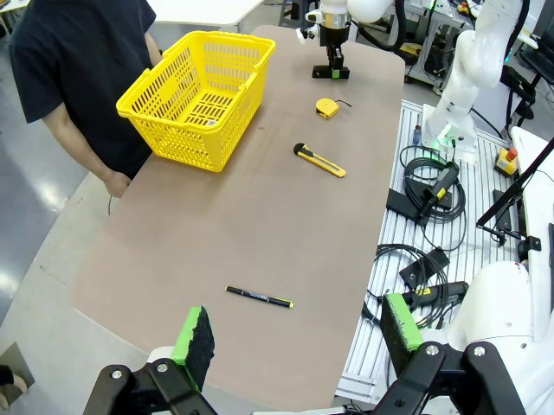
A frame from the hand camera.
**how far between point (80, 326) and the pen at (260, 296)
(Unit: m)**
1.335 m

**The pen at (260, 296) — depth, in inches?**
23.0 in

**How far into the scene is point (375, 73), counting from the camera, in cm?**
95.7 cm

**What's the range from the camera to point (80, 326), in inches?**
53.2 in

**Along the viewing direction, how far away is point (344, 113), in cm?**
84.9 cm

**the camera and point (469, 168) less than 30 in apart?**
no

